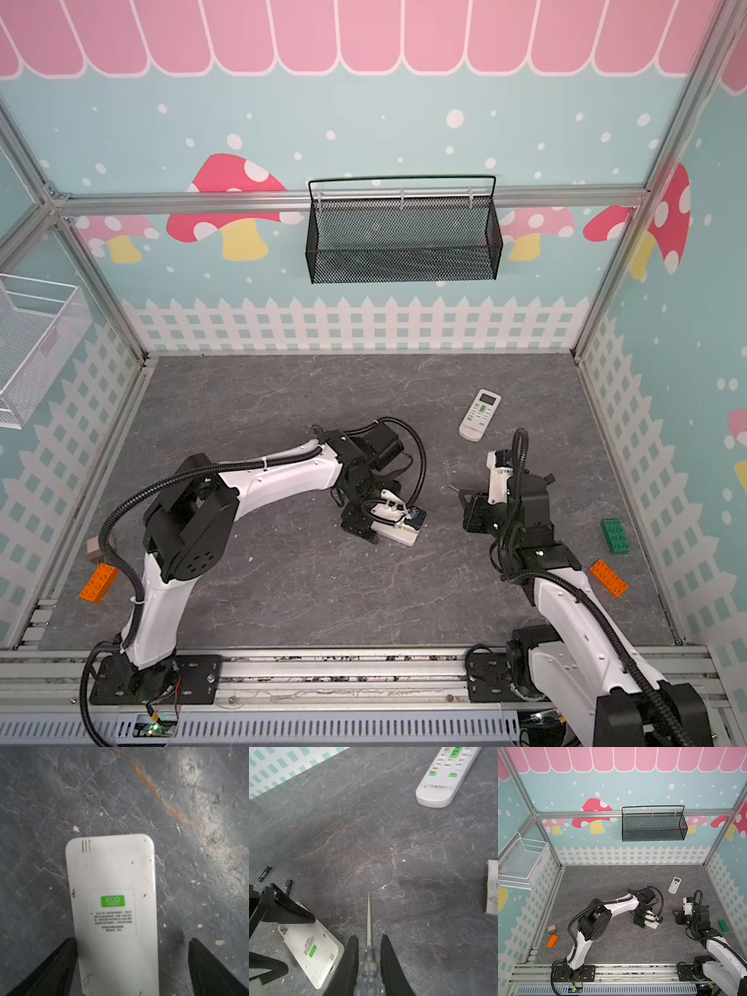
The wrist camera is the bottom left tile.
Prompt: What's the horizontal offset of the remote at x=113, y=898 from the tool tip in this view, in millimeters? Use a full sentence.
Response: Measured sideways from the fingers, the position of the remote at x=113, y=898 is 11 mm left.

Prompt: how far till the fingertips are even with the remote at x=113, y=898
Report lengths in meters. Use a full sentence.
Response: Moving straight along its axis, the tool tip reaches the level of the remote at x=113, y=898 after 0.010 m.

